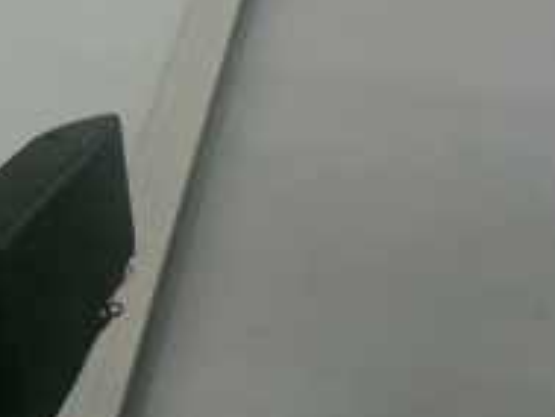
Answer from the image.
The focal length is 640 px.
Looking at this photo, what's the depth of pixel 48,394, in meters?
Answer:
0.079 meters
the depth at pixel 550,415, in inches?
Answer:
5.5 inches
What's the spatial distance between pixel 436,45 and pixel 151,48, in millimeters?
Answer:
91 millimeters
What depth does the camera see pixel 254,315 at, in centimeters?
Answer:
15.9 centimeters
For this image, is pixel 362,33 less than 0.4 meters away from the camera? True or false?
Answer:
true
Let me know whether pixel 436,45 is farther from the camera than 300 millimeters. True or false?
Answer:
false
